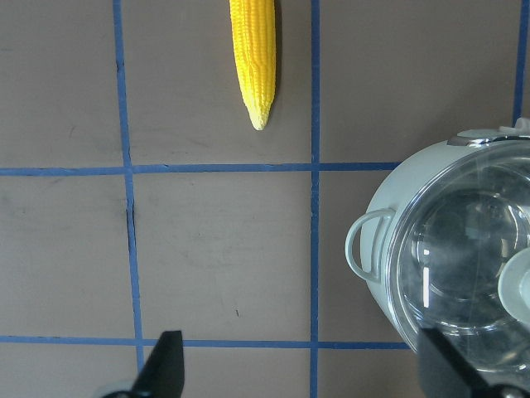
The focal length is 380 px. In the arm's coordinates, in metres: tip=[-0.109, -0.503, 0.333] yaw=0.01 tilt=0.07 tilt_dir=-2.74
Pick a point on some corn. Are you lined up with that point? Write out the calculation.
Corn: pixel (254, 58)
Spot straight below the gripper: (294, 210)
Gap right in the picture ≈ -0.045 m
Gap up in the picture ≈ 0.178 m
Picture right, in the arm's axes = (cos(yaw), sin(yaw)) = (cos(0.01), sin(0.01)) = (1.000, 0.010)
Picture up, in the arm's axes = (-sin(yaw), cos(yaw)) = (-0.010, 1.000)
Move = gap right × picture right + gap up × picture up = -0.045 × (1.000, 0.010) + 0.178 × (-0.010, 1.000) = (-0.047, 0.178) m
Goal = tip + move = (-0.109, -0.503) + (-0.047, 0.178) = (-0.156, -0.325) m
Distance to move = √((-0.047)² + 0.178²) = 0.184 m
Lined up (within 0.02 m)? 0.184 ≥ 0.02, so no
